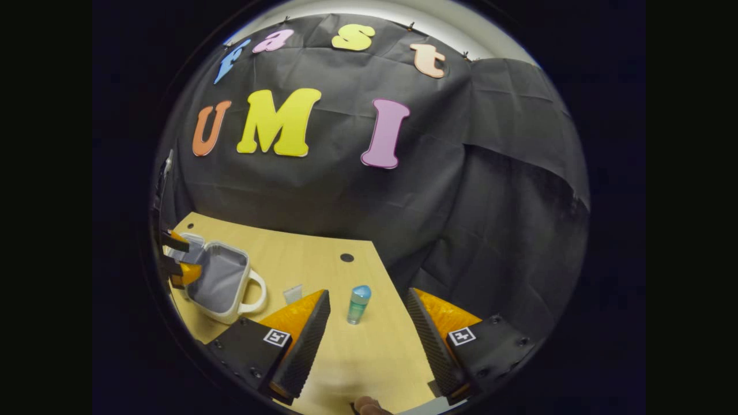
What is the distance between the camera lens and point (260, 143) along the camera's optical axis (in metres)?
0.619

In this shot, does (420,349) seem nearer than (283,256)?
Yes

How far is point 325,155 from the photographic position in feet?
2.249

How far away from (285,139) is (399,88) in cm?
53.1

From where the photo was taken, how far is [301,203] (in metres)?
0.768

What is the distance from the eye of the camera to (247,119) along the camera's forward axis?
1.807ft

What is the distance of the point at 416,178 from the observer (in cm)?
82.6

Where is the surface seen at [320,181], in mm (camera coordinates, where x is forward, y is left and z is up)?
(734, 180, 200)

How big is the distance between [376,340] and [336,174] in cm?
67.5

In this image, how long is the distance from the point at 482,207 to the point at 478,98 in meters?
0.673

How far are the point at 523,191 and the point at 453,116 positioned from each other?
524mm

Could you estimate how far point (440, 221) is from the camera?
951 mm

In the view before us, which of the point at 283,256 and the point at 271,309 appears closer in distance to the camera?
the point at 271,309

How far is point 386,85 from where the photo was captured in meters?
0.577

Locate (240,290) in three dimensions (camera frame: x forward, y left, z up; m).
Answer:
(0.381, 0.320, -0.193)

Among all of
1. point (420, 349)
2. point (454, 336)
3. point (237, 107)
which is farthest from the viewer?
point (237, 107)

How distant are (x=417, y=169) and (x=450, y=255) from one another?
1.775ft

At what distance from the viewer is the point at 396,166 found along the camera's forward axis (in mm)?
756

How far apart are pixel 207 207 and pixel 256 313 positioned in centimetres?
64.2

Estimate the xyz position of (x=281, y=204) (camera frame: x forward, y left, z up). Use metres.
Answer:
(0.753, 0.356, 0.100)

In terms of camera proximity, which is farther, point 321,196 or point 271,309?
point 321,196

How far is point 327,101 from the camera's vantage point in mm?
580

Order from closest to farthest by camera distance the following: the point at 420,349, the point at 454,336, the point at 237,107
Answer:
the point at 454,336
the point at 420,349
the point at 237,107
